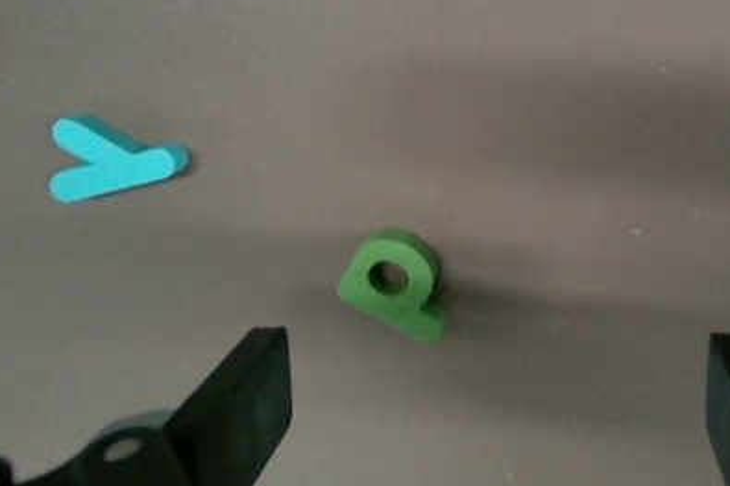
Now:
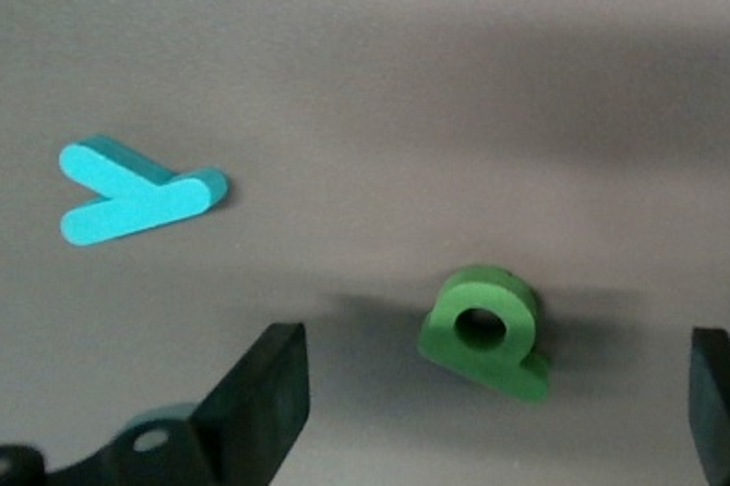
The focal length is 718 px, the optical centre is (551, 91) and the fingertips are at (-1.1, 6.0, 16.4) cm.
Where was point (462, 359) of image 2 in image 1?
[372, 302]
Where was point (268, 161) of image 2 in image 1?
[223, 139]
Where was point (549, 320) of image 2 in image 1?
[446, 274]
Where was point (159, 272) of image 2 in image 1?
[127, 227]
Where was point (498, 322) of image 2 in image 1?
[403, 274]
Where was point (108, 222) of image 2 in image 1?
[87, 184]
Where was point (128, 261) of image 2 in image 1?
[101, 216]
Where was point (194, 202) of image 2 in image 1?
[160, 170]
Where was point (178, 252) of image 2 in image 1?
[143, 209]
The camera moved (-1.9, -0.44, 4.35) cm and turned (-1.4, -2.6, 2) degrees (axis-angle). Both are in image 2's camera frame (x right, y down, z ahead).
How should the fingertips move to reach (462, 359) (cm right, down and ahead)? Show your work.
Same point in image 1: (372, 302)
Lens distortion: small
Without the rotation = (372, 302) rotated by (1.4, 2.6, -2) degrees = (414, 287)
Disparity in y = 287 − 359 = -72 px
Pixels from centre = 287 − 91 = 196 px
Depth = (focal length × move down − pixels from centre × move ahead) / disparity = (718 × (-0.44) − 196 × 4.35) / (-72) = (-315.92 − 852.6) / (-72) = -1168.52 / (-72) = 16.2 cm
Right of the camera = (x − centre x) × depth / focal length = (462 − 551) × 16.2 / 718 = -2.0 cm
Down from the camera = (y − centre y) × depth / focal length = (359 − 91) × 16.2 / 718 = 6.0 cm
From the fingertips = (right, down, depth) − fingertips = (-2.0, 6.0, 16.2) − (-1.1, 6.0, 16.4) = (-0.9, 0.0, -0.2) cm
Would closing now pinch that exact spot? yes
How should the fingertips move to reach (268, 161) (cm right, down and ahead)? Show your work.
Same point in image 1: (223, 139)
Lens distortion: small
Without the rotation = (223, 139) rotated by (1.4, 2.6, -2) degrees = (264, 131)
Disparity in y = 131 − 161 = -30 px
Pixels from centre = 131 − 91 = 40 px
Depth = (focal length × move down − pixels from centre × move ahead) / disparity = (718 × (-0.44) − 40 × 4.35) / (-30) = (-315.92 − 174) / (-30) = -489.92 / (-30) = 16.3 cm
Right of the camera = (x − centre x) × depth / focal length = (268 − 551) × 16.3 / 718 = -6.4 cm
Down from the camera = (y − centre y) × depth / focal length = (161 − 91) × 16.3 / 718 = 1.6 cm
From the fingertips = (right, down, depth) − fingertips = (-6.4, 1.6, 16.3) − (-1.1, 6.0, 16.4) = (-5.3, -4.4, -0.1) cm
Would closing now pinch that exact spot? no
